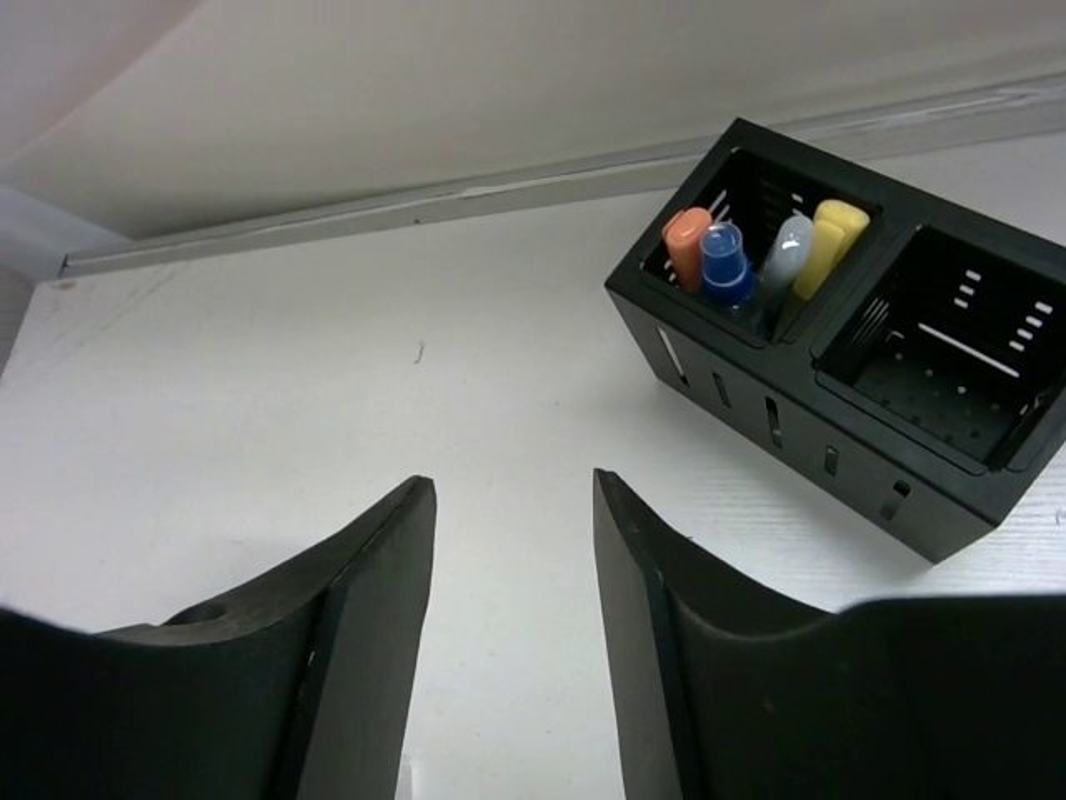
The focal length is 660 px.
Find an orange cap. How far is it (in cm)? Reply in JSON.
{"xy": [685, 234], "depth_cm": 29.2}
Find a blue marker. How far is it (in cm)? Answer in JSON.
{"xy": [722, 267], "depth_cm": 28.0}
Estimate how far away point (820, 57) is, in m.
0.417
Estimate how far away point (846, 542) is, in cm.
35.6
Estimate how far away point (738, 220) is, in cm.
35.0
